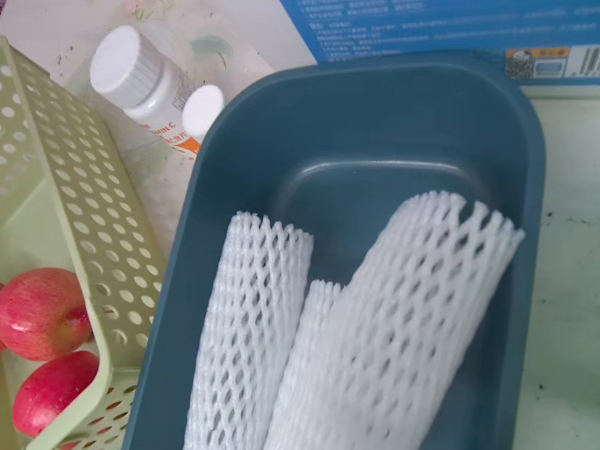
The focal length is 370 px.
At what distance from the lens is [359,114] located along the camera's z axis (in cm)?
20.6

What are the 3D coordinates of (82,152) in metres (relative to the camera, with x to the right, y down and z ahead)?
(-0.157, -0.047, 0.292)

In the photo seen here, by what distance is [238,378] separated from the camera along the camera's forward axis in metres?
0.18

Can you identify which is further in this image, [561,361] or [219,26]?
[219,26]

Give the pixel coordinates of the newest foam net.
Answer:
(386, 332)

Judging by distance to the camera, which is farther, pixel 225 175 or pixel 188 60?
pixel 188 60

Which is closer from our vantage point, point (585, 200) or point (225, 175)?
point (585, 200)

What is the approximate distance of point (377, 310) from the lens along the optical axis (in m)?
0.14

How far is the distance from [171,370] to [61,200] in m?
0.12

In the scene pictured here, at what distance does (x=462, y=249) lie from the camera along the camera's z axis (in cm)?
13.0

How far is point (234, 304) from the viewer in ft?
0.62

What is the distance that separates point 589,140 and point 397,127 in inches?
3.75

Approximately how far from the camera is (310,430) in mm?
149

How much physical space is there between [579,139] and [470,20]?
80 millimetres

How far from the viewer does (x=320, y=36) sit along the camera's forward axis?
204 millimetres

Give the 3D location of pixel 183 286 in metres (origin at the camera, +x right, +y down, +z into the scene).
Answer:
(-0.060, 0.031, 0.196)

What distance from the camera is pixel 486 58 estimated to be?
0.587 ft

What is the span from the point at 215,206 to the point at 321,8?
10.6 centimetres
